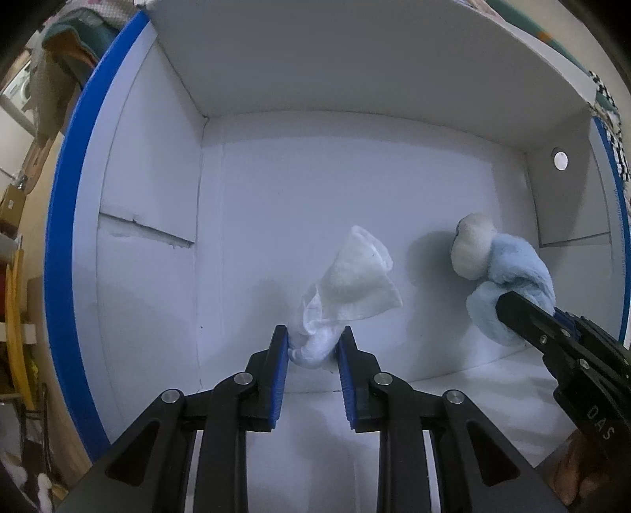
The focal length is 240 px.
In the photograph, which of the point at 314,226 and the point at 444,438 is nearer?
the point at 444,438

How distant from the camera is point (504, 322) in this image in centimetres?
10.4

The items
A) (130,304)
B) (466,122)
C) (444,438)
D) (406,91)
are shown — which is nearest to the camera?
(444,438)

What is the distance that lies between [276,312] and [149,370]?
0.09 meters

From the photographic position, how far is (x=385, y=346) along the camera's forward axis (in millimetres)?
159

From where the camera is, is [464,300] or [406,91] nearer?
[406,91]

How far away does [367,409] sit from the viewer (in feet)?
0.22

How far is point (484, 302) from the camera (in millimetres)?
119

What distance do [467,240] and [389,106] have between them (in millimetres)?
117

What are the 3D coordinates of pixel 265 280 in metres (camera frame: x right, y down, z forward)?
(-0.031, 0.008, 0.158)

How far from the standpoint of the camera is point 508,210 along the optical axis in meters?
0.17

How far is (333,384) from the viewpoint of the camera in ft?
0.50

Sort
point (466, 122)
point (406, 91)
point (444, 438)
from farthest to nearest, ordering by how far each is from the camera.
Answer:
point (466, 122) → point (406, 91) → point (444, 438)

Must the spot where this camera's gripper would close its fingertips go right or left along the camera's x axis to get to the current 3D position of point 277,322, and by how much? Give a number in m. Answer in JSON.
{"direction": "left", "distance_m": 0.023}

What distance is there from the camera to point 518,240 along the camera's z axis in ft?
0.35

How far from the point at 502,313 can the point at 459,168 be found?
5.02 inches

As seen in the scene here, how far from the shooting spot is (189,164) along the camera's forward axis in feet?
0.46

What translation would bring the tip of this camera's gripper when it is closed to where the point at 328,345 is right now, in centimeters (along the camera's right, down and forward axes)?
(0.7, -0.1, -2.6)

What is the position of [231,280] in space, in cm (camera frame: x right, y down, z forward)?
(-5.5, 0.8, 15.8)

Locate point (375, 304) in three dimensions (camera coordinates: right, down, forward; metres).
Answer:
(0.026, 0.015, 0.099)

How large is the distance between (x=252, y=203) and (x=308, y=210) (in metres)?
0.04

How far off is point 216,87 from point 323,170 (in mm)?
99

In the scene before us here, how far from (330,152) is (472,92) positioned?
4.92 inches

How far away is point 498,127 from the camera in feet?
0.48

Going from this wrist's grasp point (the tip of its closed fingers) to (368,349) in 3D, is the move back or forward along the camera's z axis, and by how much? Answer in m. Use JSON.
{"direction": "forward", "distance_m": 0.028}

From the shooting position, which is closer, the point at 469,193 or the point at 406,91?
the point at 406,91

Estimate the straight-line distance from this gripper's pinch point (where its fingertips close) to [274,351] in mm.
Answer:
38
